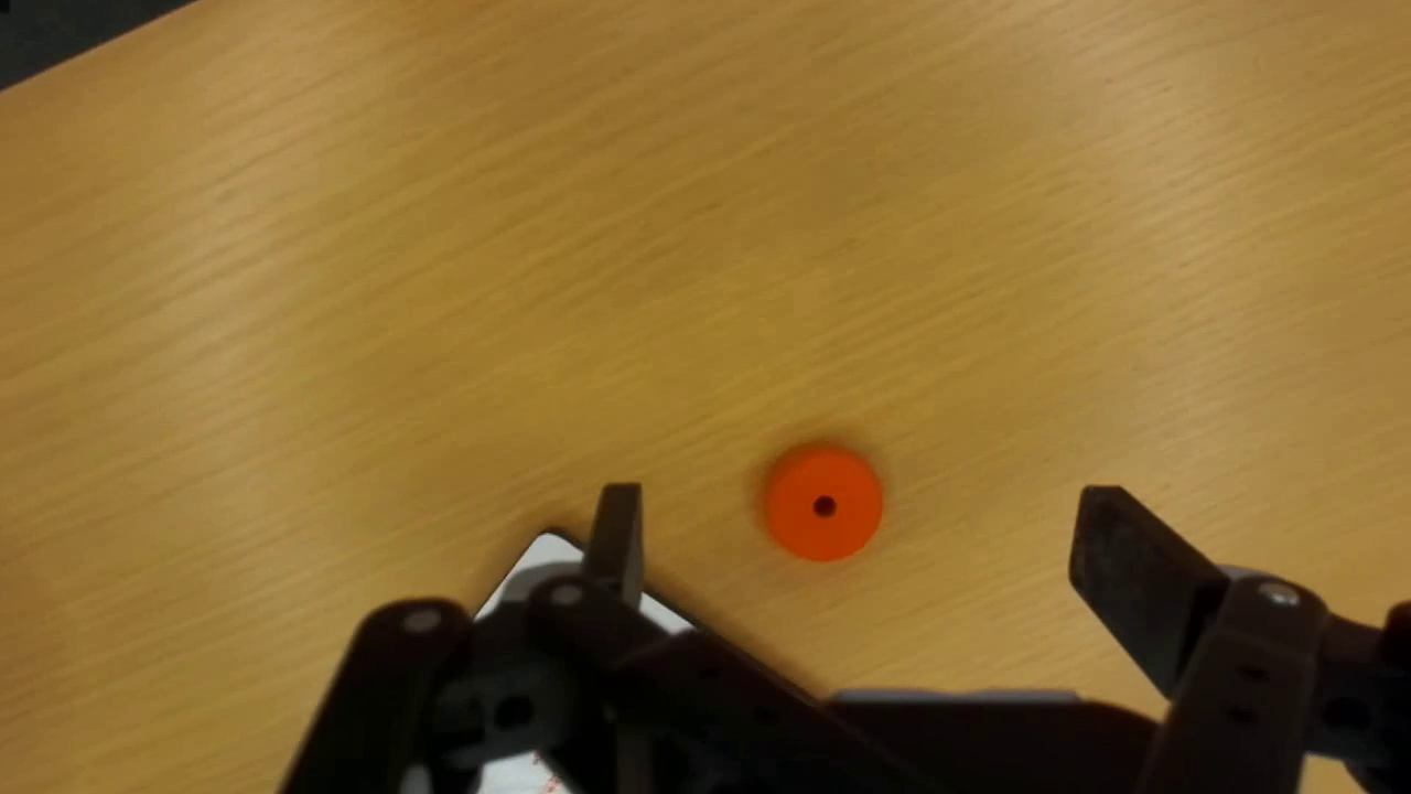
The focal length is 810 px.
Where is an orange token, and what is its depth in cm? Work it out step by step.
Position in the image: (825, 486)
Edges: (763, 502), (882, 502)
Apparent span = 882 - 763 = 119 px
Real span ≈ 3.7 cm
Depth = focal length * real span / apparent span = 810 * 3.7 / 119 = 25.2 cm
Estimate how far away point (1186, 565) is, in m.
0.126
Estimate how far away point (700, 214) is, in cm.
23.5
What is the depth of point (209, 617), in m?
0.257
